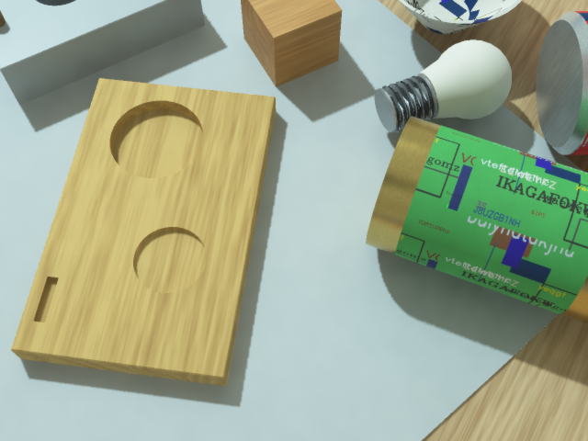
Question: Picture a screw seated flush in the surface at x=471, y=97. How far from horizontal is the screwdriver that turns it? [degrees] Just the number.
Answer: 25

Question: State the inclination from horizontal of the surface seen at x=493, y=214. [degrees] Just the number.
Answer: 31

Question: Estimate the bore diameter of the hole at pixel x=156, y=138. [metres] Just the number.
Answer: 0.051

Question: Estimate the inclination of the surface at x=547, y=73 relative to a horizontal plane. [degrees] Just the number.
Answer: 90

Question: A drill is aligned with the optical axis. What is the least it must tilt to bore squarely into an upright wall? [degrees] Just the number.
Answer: 62

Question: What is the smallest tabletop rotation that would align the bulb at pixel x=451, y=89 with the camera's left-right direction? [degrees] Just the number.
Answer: 23

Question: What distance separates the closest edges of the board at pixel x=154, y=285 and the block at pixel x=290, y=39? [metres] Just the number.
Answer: 0.017

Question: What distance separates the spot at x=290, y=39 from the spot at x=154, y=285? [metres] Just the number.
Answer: 0.153

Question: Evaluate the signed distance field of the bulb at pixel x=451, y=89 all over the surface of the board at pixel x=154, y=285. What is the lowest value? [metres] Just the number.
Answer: 0.055

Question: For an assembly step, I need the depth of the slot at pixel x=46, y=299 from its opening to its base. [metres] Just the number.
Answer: 0.004

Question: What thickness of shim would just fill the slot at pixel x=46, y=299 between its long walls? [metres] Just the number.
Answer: 0.006

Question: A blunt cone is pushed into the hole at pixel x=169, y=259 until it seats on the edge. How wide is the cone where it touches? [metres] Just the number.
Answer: 0.036

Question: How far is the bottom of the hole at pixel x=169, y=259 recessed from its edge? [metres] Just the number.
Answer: 0.003

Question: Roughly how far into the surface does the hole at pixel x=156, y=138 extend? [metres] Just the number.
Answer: 0.008

